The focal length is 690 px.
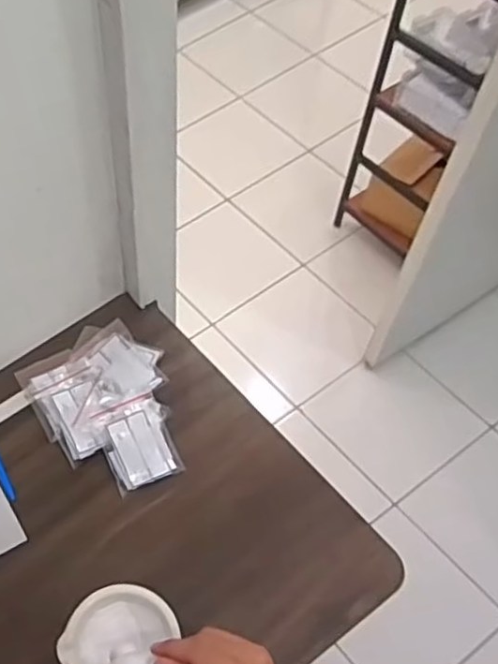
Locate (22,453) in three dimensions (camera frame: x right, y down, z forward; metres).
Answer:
(-0.241, 0.130, 0.705)

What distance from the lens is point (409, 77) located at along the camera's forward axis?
5.325 ft

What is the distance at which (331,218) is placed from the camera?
79.60 inches

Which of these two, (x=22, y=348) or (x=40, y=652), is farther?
(x=22, y=348)

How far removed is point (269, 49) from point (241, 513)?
2.261m

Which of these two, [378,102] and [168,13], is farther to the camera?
[378,102]

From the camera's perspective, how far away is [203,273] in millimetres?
2023

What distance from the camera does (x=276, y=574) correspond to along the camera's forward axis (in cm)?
64.6

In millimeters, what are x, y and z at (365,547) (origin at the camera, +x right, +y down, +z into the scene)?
(111, 209, 668)

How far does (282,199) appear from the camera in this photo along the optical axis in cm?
209.8

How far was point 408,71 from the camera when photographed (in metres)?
1.629

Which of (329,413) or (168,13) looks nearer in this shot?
(168,13)

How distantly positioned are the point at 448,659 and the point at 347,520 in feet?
3.164

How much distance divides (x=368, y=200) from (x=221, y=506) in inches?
52.95

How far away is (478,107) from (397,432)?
753 millimetres

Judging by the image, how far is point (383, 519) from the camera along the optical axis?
5.100 ft

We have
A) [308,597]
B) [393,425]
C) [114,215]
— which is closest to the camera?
[308,597]

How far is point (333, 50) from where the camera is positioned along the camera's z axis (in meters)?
2.648

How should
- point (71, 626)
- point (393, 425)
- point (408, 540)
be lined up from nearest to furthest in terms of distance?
point (71, 626)
point (408, 540)
point (393, 425)

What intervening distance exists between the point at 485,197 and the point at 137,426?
1323mm

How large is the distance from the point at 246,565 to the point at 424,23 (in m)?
1.373

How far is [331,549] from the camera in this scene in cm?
66.3

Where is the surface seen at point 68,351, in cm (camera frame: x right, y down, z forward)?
(-20.7, 2.4, 78.2)
